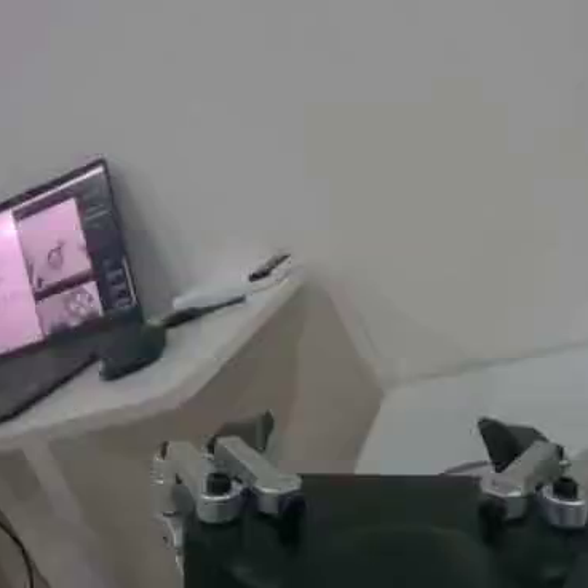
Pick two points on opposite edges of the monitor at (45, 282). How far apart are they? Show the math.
Physical size ≈ 23.7 cm
Edge pixels: (21, 195), (61, 336)
Size in the image = sqrt((61 - 21)^2 + (336 - 195)^2) = 147 px
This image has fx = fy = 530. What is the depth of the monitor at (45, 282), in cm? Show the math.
Depth = focal length * physical size / size in the image = 530 * 23.7 / 147 = 85.4 cm
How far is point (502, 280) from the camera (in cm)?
68.9
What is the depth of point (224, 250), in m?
0.786
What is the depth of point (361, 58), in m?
0.652
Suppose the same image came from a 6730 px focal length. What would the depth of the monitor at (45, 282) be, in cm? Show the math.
Depth = focal length * physical size / size in the image = 6730 * 23.7 / 147 = 1085.0 cm
